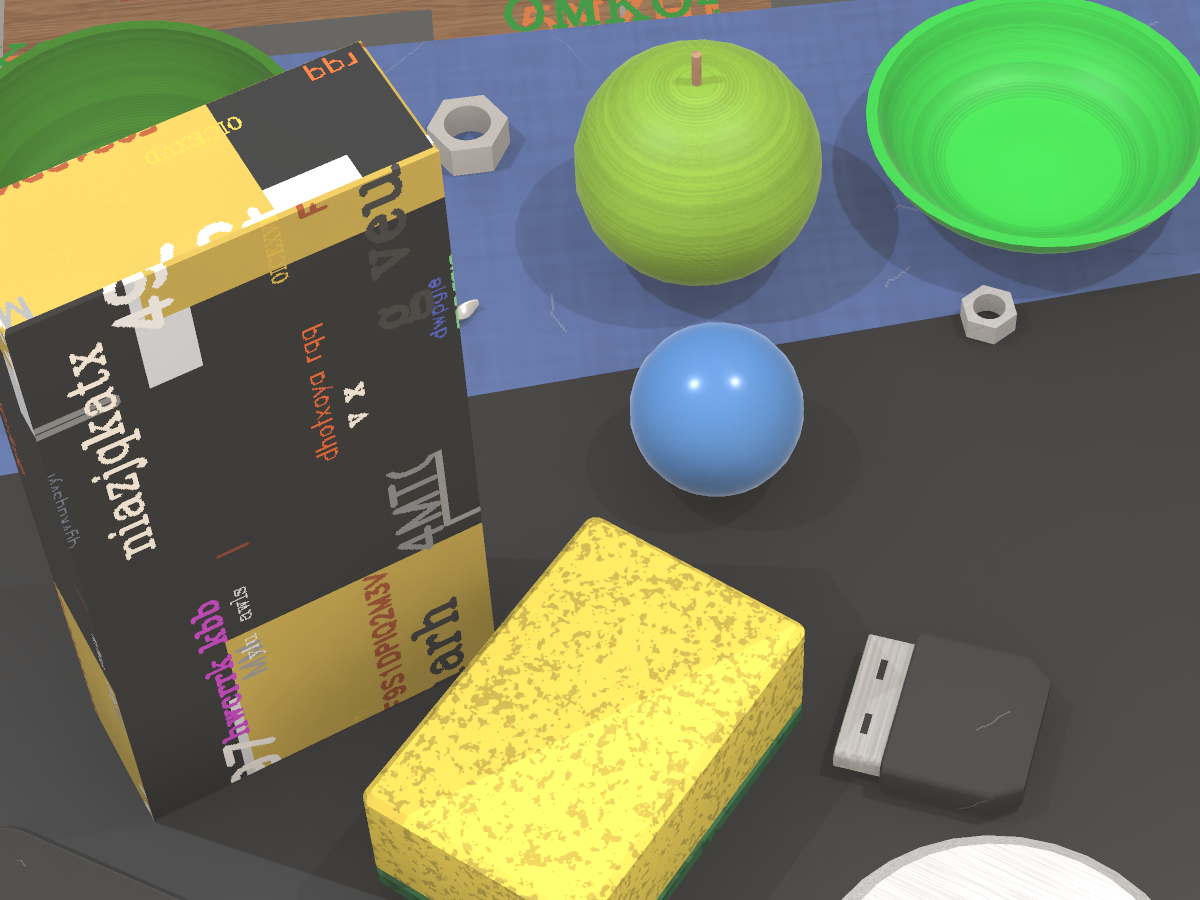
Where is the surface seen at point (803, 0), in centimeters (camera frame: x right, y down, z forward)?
(11.7, -25.9, 170.8)

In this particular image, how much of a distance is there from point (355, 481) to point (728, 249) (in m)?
0.153

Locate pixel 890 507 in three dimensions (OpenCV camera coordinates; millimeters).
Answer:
(72, 14, 736)

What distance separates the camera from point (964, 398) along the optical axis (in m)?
0.756

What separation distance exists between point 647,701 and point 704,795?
0.024 m

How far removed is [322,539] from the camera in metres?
0.643

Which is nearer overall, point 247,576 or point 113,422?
point 113,422

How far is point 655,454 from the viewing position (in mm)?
719

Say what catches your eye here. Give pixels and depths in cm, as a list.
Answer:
- nut [988,303]: 77.0 cm
- sponge [591,735]: 65.5 cm

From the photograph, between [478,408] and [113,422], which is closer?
[113,422]

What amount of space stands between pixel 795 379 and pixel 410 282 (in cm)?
15.5

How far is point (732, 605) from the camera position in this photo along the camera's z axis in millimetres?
674

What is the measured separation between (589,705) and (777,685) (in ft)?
0.144

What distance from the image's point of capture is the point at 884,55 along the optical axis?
0.829m

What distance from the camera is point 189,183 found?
0.567 m

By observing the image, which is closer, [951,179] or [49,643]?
[49,643]

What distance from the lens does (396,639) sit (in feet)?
2.249

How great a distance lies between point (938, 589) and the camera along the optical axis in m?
0.721
